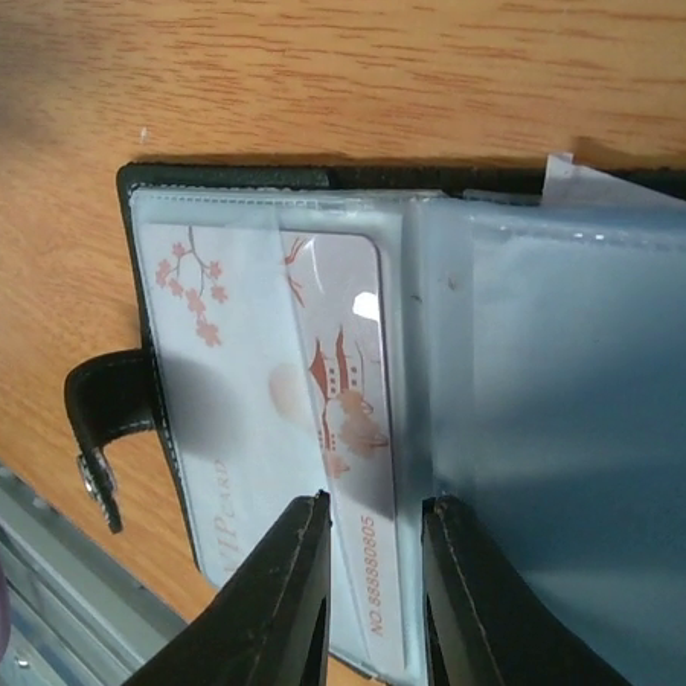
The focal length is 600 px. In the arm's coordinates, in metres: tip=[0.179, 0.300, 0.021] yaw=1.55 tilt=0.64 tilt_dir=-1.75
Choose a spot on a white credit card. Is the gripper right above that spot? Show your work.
White credit card: pixel (247, 413)
Spot straight below the gripper: (390, 515)
Gap right in the picture ≈ -0.031 m
Gap up in the picture ≈ 0.009 m
Picture right, in the arm's axes = (cos(yaw), sin(yaw)) = (cos(1.55), sin(1.55)) = (0.021, 1.000)
Picture up, in the arm's axes = (-sin(yaw), cos(yaw)) = (-1.000, 0.021)
Move = gap right × picture right + gap up × picture up = -0.031 × (0.021, 1.000) + 0.009 × (-1.000, 0.021) = (-0.010, -0.031) m
Goal = tip + move = (0.179, 0.300) + (-0.010, -0.031) = (0.169, 0.269) m
Length of the move = √((-0.010)² + (-0.031)²) = 0.033 m
Lined up (within 0.02 m)? 0.033 ≥ 0.02, so no
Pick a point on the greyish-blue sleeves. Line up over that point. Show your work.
Greyish-blue sleeves: pixel (651, 442)
Spot straight below the gripper: (390, 515)
Gap right in the picture ≈ 0.037 m
Gap up in the picture ≈ 0.030 m
Picture right, in the arm's axes = (cos(yaw), sin(yaw)) = (cos(1.55), sin(1.55)) = (0.021, 1.000)
Picture up, in the arm's axes = (-sin(yaw), cos(yaw)) = (-1.000, 0.021)
Move = gap right × picture right + gap up × picture up = 0.037 × (0.021, 1.000) + 0.030 × (-1.000, 0.021) = (-0.029, 0.038) m
Goal = tip + move = (0.179, 0.300) + (-0.029, 0.038) = (0.150, 0.338) m
Length of the move = √((-0.029)² + 0.038²) = 0.048 m
Lined up before moving (within 0.02 m)? 0.048 ≥ 0.02, so no
